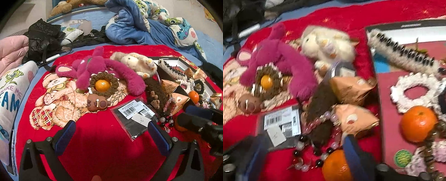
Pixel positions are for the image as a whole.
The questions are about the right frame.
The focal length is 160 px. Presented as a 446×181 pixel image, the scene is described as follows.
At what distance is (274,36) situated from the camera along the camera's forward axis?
0.304 meters

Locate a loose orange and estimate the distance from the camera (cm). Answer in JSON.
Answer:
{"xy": [337, 169], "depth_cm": 13.0}

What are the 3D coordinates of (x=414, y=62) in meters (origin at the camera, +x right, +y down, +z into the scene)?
(0.119, -0.041, 0.207)

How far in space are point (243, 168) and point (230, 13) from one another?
87.6 centimetres

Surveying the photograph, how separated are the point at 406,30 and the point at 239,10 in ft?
2.596

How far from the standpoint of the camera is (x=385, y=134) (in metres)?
0.164

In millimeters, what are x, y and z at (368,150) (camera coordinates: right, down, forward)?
(39, 64, 159)

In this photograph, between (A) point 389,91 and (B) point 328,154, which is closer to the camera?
(B) point 328,154

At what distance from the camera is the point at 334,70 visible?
0.667 ft

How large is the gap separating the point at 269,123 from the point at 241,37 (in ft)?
2.235

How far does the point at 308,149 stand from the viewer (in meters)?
0.174

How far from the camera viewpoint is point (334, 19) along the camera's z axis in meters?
0.476

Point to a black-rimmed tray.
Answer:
(381,87)

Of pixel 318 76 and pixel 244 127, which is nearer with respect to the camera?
pixel 244 127

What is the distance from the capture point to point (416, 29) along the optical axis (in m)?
0.281

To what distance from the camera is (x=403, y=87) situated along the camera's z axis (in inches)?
7.56

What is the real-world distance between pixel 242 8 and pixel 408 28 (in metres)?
0.799

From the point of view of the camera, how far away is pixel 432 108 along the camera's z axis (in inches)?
6.06

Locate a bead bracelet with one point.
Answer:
(318,153)

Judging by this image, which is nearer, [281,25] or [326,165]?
[326,165]
